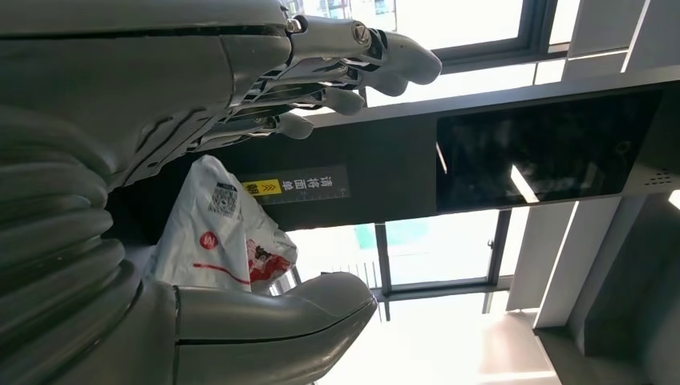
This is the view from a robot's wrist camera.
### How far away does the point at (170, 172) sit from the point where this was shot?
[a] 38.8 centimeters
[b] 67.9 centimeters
a

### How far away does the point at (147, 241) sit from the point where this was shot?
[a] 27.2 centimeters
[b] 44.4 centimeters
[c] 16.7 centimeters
b

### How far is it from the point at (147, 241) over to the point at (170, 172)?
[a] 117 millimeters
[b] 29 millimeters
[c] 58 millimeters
a

